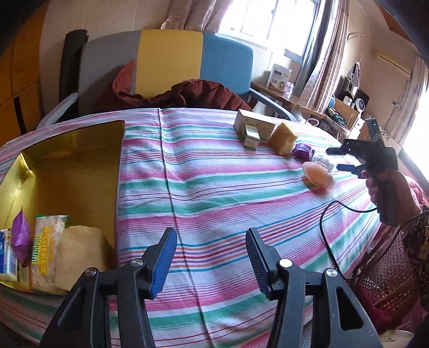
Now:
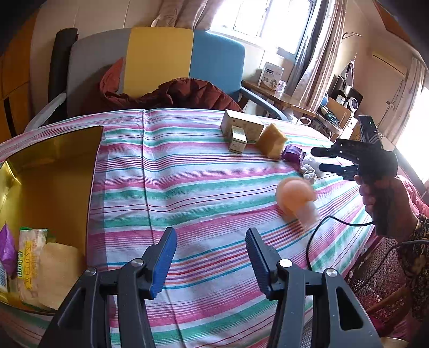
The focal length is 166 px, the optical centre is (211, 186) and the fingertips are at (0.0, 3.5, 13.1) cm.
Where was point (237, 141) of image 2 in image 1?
[251, 138]
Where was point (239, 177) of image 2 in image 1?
[254, 170]
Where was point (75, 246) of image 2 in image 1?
[100, 228]
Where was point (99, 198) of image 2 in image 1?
[122, 187]
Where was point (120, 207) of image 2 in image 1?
[143, 196]
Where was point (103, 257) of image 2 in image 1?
[127, 242]
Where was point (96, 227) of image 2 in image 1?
[120, 213]
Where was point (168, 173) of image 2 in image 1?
[188, 165]
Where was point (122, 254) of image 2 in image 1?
[145, 239]
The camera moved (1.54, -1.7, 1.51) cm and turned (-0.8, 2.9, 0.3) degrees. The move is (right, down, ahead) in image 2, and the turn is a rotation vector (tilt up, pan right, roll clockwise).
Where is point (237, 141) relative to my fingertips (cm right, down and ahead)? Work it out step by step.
Match in image 1: (251, 138)
Lens distortion: small
Corrected for the turn = (251, 138) rotated by (0.8, -2.9, -0.3) degrees = (242, 136)
Disparity in x = 242 − 237 = 5 px, too small to triangulate
Depth by eye ≈ 32.5 cm
Right of the camera ≈ 5.4 cm
Down from the camera ≈ -9.3 cm
Offset = (right, down, depth) − fingertips = (5.4, -9.3, 32.5) − (0.0, 3.5, 13.1) = (5.4, -12.8, 19.4) cm
Between the fingers? no
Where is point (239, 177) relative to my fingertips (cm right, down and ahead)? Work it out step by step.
Match in image 1: (254, 170)
Lens distortion: small
Corrected for the turn = (254, 170) rotated by (0.8, -2.9, -0.3) degrees = (245, 168)
Disparity in y = 168 − 177 = -9 px, too small to triangulate
Depth by eye ≈ 28.5 cm
Right of the camera ≈ 4.9 cm
Down from the camera ≈ -1.7 cm
Offset = (right, down, depth) − fingertips = (4.9, -1.7, 28.5) − (0.0, 3.5, 13.1) = (4.9, -5.2, 15.4) cm
Between the fingers? no
